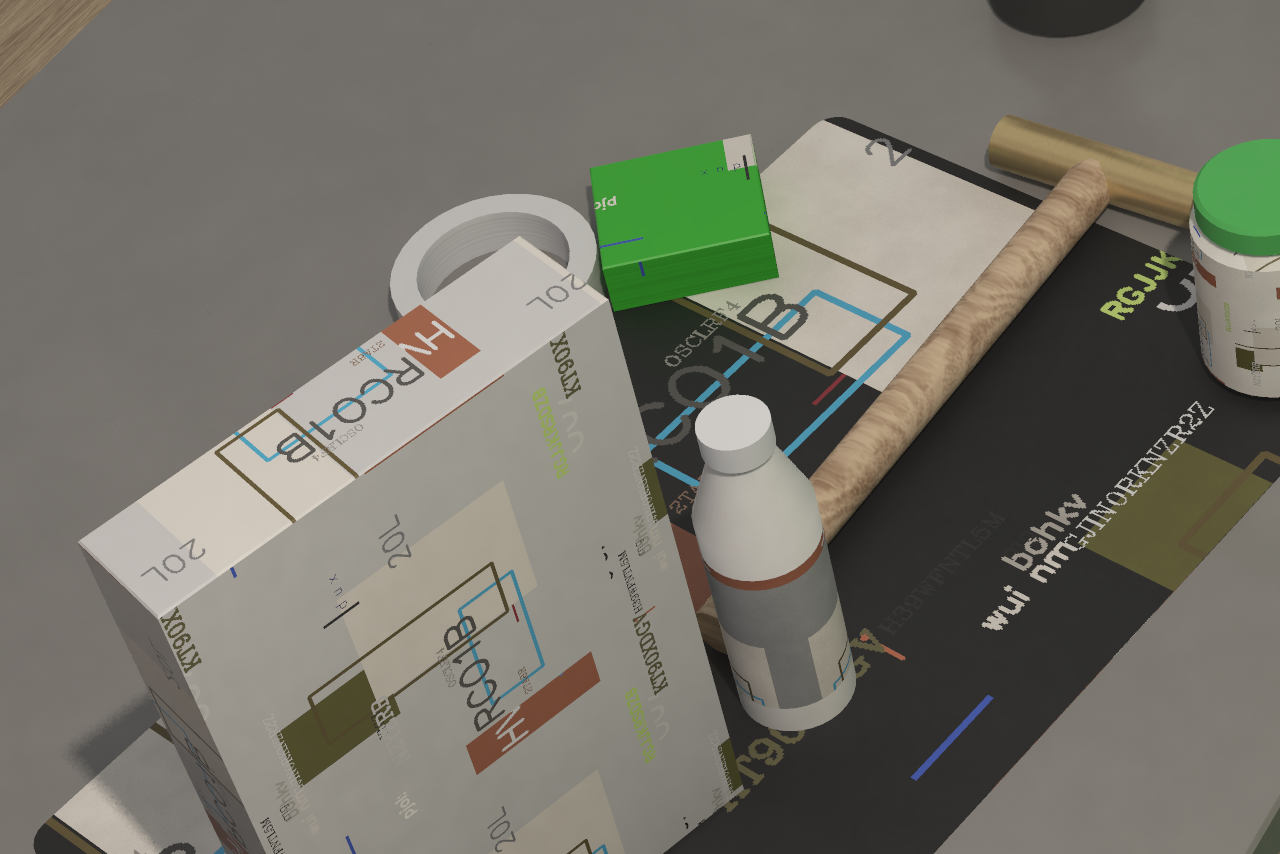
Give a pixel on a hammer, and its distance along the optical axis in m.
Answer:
[991,300], 1.438 m

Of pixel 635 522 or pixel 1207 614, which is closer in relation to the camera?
pixel 635 522

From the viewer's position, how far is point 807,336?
148.0 cm

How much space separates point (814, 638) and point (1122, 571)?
0.150m

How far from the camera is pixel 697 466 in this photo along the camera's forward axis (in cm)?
143.5

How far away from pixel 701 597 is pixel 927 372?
14.6 cm

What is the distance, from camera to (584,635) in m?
1.184

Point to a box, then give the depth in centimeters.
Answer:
[432, 597], 111.8 centimeters

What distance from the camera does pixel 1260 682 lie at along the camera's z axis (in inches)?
50.72

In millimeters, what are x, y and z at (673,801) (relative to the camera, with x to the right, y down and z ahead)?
(14, 151, 1272)

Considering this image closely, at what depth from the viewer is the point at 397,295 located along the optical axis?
152.0 cm

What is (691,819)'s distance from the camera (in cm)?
128.6

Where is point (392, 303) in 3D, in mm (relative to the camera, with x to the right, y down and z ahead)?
(-122, -61, 1553)

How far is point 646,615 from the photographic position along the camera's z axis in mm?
1202

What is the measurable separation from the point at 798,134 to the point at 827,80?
0.138ft

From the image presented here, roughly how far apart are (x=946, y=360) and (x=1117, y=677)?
186 millimetres

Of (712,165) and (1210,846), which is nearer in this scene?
(1210,846)

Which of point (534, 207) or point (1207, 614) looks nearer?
point (1207, 614)

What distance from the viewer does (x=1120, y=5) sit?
1.585 m
